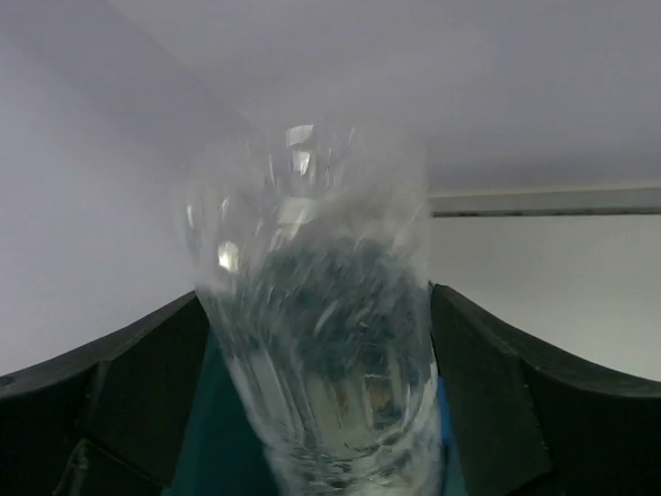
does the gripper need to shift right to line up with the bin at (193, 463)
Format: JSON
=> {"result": false}
